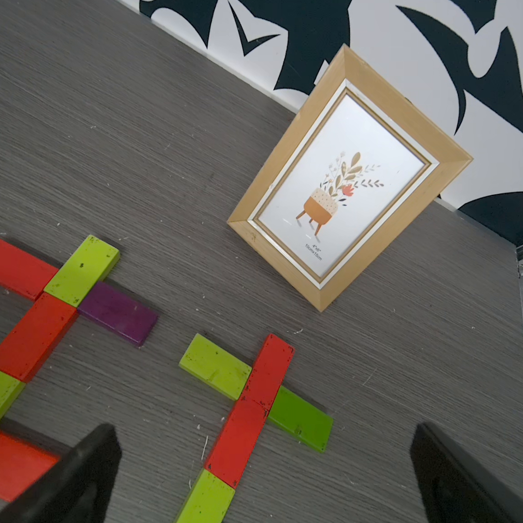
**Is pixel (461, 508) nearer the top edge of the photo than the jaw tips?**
No.

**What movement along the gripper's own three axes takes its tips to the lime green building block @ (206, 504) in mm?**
Left by 49mm / down by 164mm / forward by 66mm.

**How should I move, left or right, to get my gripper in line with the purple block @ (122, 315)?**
Left.

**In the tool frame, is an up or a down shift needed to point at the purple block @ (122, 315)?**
Down.

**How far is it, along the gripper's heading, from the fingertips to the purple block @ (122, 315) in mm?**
153mm.

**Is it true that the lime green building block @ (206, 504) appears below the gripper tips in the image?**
Yes.

